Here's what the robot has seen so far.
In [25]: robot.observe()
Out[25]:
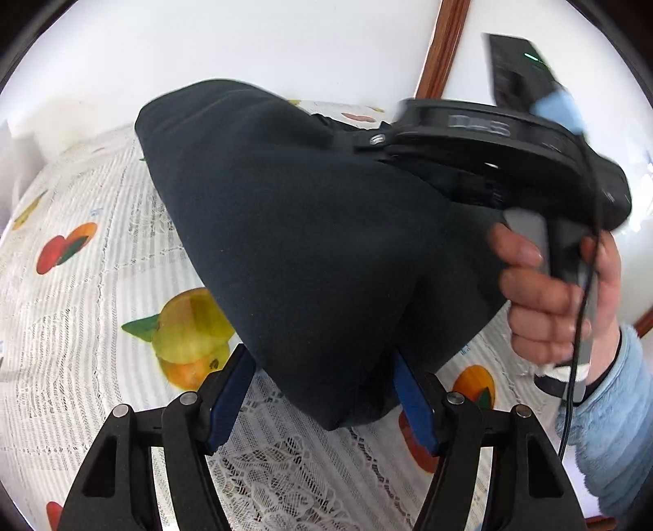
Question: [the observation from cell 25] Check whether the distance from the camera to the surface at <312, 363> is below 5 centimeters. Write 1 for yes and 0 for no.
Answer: 0

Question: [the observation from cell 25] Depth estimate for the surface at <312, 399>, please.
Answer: 9.7 centimeters

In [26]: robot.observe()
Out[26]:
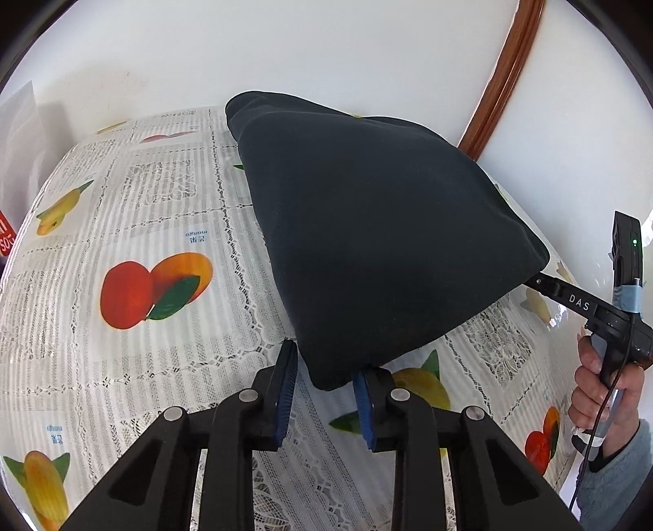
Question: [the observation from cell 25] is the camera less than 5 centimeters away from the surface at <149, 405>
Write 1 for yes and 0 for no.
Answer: 0

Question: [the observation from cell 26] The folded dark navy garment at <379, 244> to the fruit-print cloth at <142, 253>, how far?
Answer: 16.0 centimeters

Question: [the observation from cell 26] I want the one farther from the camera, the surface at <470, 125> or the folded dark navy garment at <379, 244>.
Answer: the surface at <470, 125>

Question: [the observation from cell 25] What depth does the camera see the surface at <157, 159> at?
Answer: 13.5 centimeters

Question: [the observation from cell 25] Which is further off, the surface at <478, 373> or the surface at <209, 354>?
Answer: the surface at <478, 373>

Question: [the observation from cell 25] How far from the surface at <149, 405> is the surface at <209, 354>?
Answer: 4.5 centimeters

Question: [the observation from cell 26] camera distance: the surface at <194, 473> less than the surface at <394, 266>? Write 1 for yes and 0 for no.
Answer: 1

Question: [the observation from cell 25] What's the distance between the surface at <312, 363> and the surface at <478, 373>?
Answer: 12.4 centimeters

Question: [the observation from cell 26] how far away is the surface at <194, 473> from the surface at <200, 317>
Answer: 9.3 centimeters

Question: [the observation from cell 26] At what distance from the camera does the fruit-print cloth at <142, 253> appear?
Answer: 14.5 centimeters

